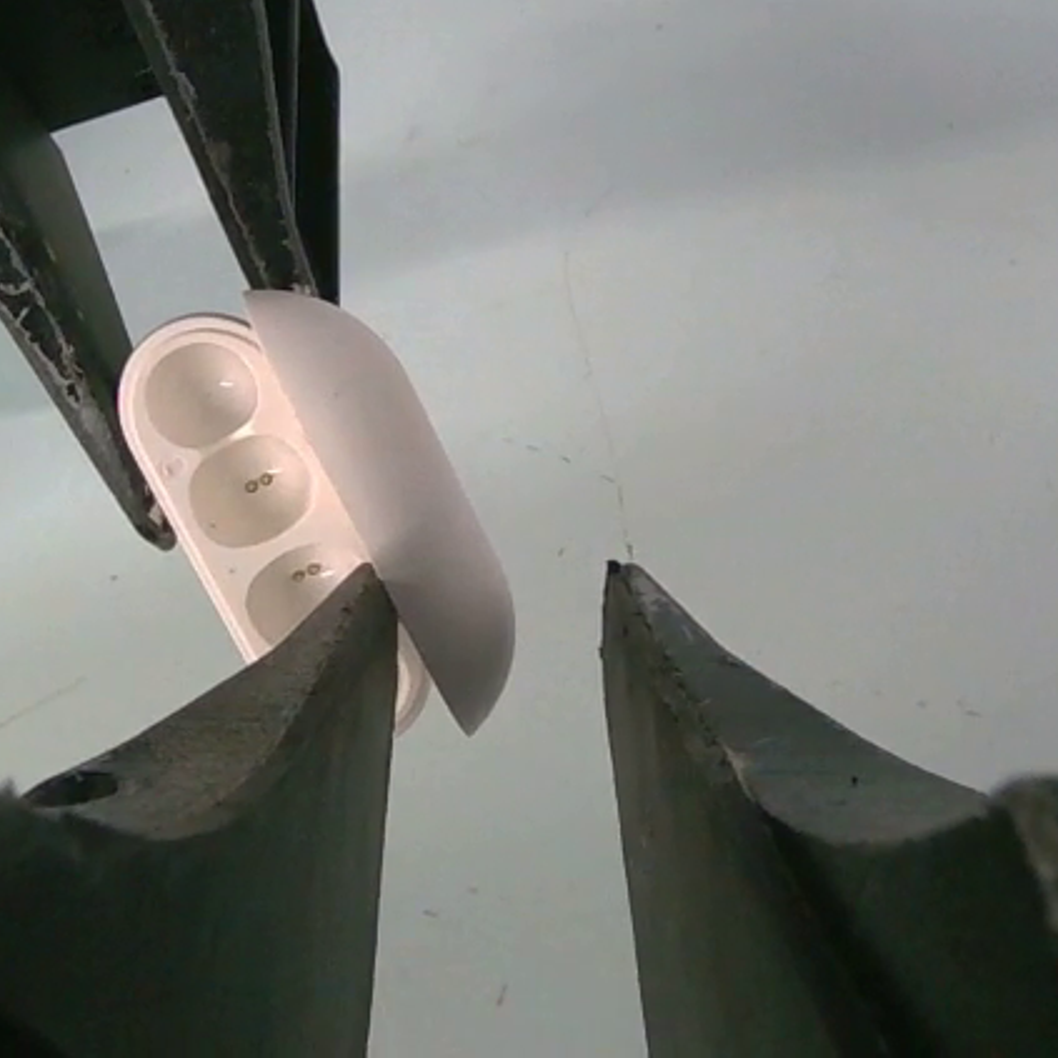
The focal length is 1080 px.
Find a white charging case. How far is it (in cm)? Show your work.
Position in the image: (278, 431)
Opposite edges: (205, 587), (447, 460)
Span in the image = sqrt((447 - 205)^2 + (587 - 460)^2) = 273 px
Physical span ≈ 3.8 cm
Depth = focal length * physical span / span in the image = 1080 * 3.8 / 273 = 15.0 cm
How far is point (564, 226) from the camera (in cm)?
48.5
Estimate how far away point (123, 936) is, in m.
0.05
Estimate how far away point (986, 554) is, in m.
0.39
